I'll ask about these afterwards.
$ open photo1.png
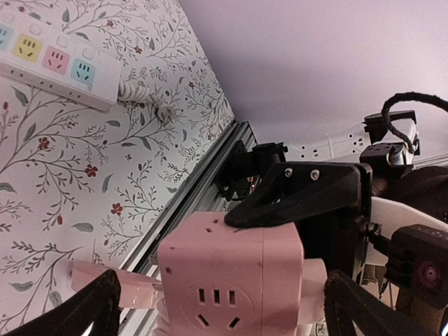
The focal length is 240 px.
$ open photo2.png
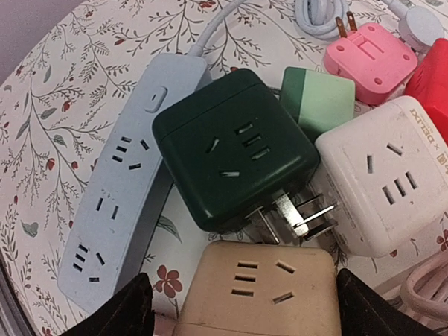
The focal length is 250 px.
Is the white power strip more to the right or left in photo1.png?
left
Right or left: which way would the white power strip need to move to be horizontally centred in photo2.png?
right
